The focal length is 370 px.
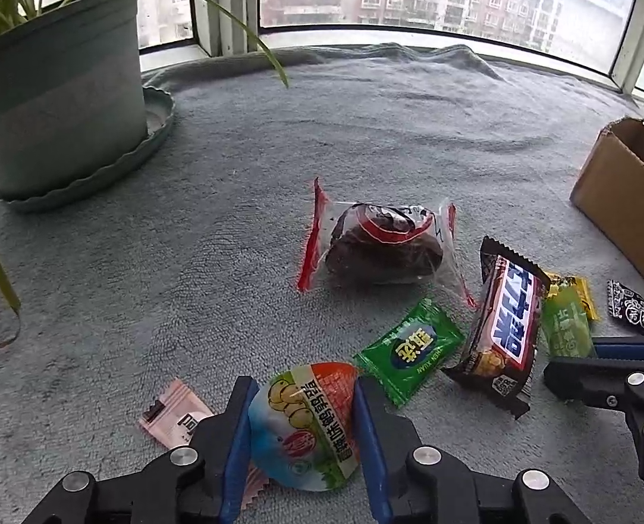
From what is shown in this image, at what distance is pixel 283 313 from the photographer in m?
0.146

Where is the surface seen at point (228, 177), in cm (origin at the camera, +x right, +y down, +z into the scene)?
(-5.3, -4.9, 20.2)

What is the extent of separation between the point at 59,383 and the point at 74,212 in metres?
0.109

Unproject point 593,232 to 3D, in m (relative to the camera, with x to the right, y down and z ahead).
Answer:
(0.189, -0.025, 0.203)

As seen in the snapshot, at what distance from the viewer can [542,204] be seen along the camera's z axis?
0.215m

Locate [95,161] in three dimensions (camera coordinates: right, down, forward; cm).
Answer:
(-13.3, -6.2, 18.1)

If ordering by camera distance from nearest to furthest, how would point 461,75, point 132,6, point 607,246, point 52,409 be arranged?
point 52,409 < point 132,6 < point 607,246 < point 461,75

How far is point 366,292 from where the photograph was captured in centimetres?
15.5

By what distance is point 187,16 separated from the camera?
304 mm

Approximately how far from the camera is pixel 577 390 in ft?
0.368

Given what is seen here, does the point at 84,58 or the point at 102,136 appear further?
the point at 102,136

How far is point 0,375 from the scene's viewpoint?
11.1 cm

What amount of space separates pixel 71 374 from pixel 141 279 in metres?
0.054

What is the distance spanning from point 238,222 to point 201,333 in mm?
63

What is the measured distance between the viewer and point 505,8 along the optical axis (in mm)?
422

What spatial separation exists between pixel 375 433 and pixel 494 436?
0.064 meters

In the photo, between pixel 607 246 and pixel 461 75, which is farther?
pixel 461 75

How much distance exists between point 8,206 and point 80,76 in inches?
3.90

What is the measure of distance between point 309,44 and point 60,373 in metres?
0.380

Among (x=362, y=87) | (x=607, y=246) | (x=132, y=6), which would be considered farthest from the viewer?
(x=362, y=87)

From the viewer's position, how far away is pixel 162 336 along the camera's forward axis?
0.439 ft

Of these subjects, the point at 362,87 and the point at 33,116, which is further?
the point at 362,87

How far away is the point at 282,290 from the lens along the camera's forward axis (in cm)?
15.3
